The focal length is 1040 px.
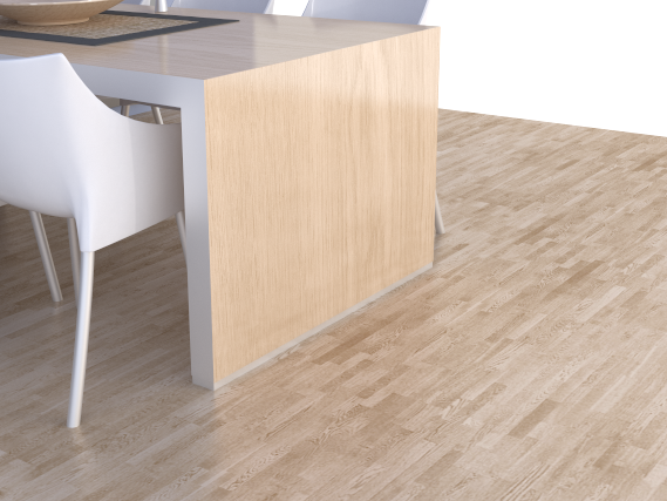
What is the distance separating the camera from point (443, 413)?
2303 mm

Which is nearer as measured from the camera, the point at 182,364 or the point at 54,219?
the point at 182,364

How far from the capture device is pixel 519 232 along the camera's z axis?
3.47 meters

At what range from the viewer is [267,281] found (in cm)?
247

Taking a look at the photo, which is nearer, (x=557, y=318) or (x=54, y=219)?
(x=557, y=318)

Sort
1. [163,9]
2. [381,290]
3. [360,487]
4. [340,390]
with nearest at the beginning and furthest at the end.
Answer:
[360,487] → [340,390] → [381,290] → [163,9]

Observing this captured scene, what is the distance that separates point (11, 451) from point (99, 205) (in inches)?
21.1

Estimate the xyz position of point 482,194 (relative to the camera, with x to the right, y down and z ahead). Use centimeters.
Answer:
(55, -21, 389)

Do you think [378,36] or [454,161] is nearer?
[378,36]

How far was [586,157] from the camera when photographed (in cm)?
440

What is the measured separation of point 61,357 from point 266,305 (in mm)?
530

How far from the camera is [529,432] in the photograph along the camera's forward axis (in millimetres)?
2233

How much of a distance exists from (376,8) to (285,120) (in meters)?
1.09

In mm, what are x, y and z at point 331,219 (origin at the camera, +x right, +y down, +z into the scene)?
(-7, -78, 2649)

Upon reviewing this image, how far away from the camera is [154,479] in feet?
6.66

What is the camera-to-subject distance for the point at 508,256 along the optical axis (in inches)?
128

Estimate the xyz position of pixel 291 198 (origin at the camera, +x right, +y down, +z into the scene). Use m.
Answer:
(-0.10, -0.12, 2.49)

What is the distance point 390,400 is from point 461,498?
40 cm

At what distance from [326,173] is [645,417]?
92cm

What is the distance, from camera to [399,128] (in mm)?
2840

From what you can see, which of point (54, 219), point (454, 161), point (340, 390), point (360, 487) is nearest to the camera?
point (360, 487)

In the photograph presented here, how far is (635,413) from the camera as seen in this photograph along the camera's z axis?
91.4 inches

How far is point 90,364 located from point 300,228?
0.61 metres
